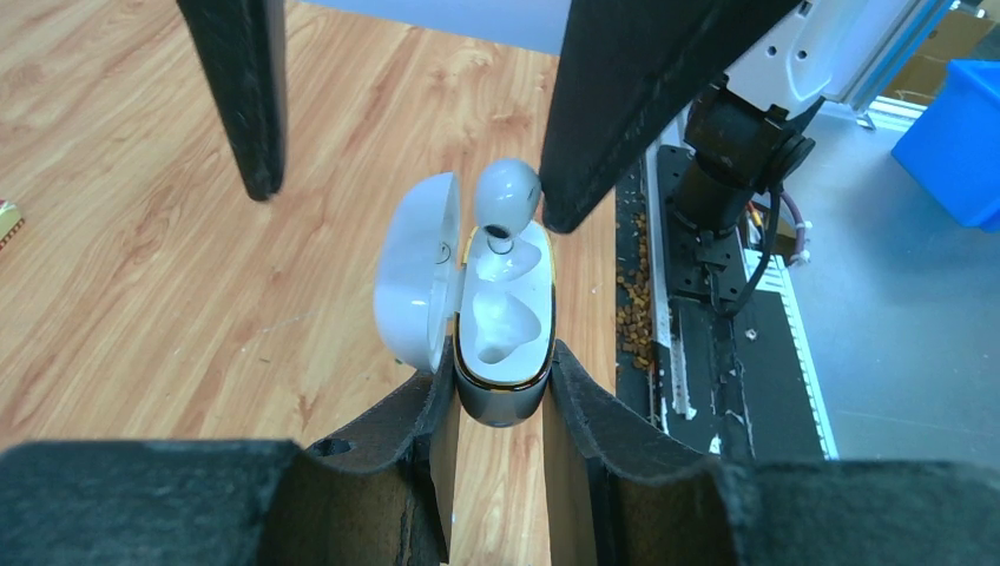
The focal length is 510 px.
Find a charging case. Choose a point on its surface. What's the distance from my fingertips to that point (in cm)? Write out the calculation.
Where the fingertips would meet: pixel (504, 347), depth ≈ 14.9 cm
Charging case: pixel (491, 289), depth ≈ 11.8 cm
Forward = object depth - fingertip depth = 11.8 - 14.9 = -3.1 cm
Right of the fingertips ≈ -0.3 cm
Down from the fingertips ≈ -1.7 cm
Total distance = sqrt(forward^2 + right^2 + down^2) = sqrt((-3.1)^2 + (-0.3)^2 + (-1.7)^2) = 3.5 cm
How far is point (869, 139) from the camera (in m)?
0.635
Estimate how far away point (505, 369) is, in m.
0.107
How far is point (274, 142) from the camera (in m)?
0.082
